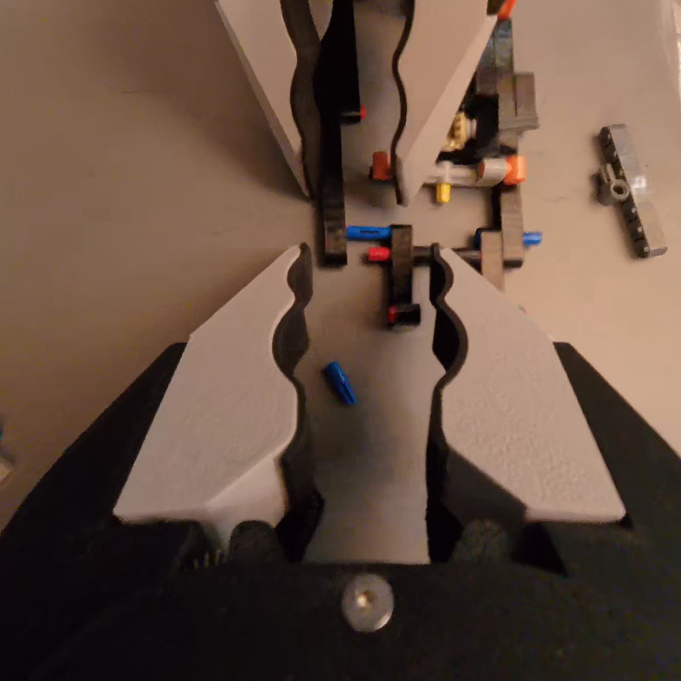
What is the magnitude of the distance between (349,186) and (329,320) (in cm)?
5.2

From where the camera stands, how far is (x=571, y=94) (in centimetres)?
16.9

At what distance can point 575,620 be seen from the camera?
1.97 inches

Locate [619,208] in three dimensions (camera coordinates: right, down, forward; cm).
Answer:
(11.2, -5.4, 16.6)

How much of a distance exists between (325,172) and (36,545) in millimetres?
132

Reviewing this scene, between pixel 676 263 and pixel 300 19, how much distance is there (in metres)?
0.163

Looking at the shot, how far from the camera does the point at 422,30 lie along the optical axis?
10.4 centimetres

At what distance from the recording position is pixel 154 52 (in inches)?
6.51

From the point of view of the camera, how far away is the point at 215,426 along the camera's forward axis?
7.8 centimetres

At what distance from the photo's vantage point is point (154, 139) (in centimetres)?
16.3

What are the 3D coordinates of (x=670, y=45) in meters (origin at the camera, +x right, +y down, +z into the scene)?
(0.145, -0.130, 0.171)

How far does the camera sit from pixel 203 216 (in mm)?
161

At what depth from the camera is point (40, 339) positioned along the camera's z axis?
0.514 feet

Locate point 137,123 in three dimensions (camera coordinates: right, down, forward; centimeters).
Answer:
(-7.5, -8.2, 16.3)

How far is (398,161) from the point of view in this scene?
0.132m
